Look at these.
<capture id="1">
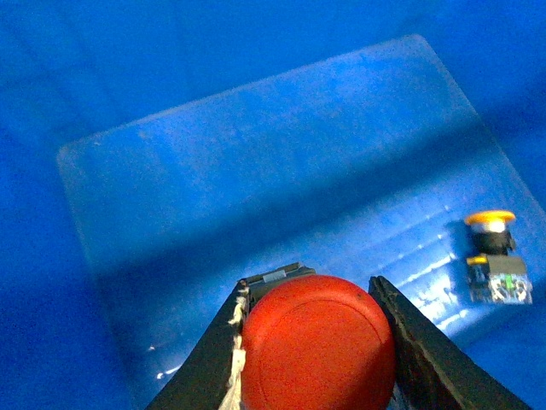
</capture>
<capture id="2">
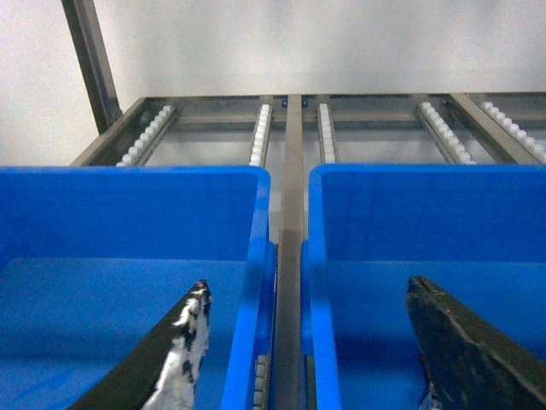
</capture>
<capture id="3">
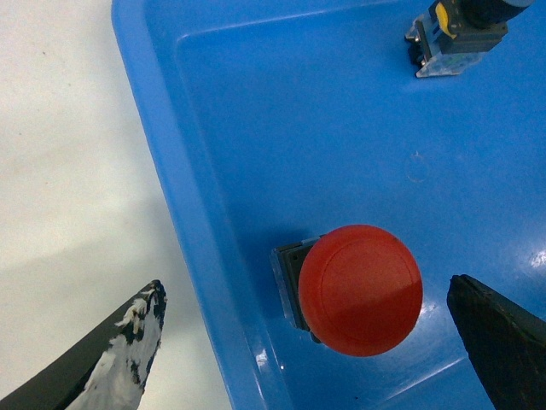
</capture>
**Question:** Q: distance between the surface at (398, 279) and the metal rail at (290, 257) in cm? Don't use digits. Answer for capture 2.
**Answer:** Fifteen centimetres

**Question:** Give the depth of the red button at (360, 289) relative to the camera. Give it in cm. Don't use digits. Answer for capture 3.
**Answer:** Ten centimetres

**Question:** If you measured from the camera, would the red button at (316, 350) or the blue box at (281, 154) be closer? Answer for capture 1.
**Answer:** The red button

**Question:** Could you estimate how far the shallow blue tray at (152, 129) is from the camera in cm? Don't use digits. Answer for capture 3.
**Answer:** Fourteen centimetres

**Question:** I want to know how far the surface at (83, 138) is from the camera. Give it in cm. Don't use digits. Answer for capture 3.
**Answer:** Sixteen centimetres

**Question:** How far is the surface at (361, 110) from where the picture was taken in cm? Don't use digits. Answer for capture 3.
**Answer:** Twenty centimetres

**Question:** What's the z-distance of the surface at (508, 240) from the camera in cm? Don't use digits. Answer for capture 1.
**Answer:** Thirty centimetres

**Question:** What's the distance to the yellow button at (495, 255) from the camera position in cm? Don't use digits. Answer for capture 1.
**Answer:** Thirty centimetres

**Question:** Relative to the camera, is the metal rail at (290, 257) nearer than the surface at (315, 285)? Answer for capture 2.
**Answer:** No

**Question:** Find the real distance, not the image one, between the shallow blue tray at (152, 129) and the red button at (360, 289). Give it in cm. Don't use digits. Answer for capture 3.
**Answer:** Ten centimetres

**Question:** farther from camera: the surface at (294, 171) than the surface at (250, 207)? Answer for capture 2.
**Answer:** Yes

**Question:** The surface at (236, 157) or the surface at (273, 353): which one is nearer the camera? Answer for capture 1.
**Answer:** The surface at (273, 353)

